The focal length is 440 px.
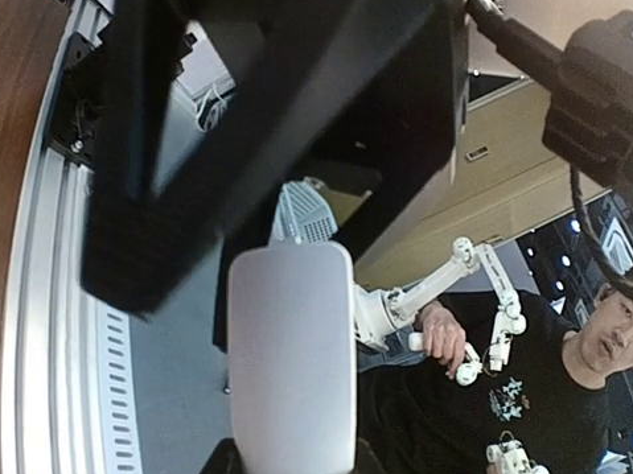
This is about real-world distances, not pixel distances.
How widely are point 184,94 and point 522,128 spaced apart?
241.8 centimetres

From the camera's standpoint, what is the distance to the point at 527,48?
87 millimetres

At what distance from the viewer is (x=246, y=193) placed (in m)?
0.062

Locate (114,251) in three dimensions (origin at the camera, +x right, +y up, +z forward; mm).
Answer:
(-31, -2, 63)

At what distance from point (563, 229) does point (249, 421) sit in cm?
487.9

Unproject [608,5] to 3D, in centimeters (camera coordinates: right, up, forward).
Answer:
(6.5, 4.9, 7.4)

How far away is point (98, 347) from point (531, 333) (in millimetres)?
832

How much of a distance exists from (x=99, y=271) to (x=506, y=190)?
267.2 centimetres

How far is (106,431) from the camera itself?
11.74 inches

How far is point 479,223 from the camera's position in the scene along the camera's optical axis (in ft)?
8.411

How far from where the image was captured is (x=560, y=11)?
0.084 meters

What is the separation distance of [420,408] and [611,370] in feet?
1.303

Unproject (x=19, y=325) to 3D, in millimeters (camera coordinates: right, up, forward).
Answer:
(-214, -66, 268)

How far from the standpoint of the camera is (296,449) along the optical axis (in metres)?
0.077

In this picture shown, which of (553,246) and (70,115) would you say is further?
(553,246)

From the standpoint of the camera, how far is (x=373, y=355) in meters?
1.027

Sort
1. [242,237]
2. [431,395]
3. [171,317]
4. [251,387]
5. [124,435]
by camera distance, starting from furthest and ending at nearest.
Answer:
[431,395] > [171,317] > [124,435] > [242,237] > [251,387]

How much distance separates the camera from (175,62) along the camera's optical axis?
8.3 cm

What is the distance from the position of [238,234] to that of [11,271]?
0.265 m

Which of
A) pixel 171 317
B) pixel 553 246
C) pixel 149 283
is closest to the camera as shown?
pixel 149 283

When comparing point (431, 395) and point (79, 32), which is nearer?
point (79, 32)

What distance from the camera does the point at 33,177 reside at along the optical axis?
1.098ft

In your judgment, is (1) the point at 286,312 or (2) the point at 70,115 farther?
(2) the point at 70,115
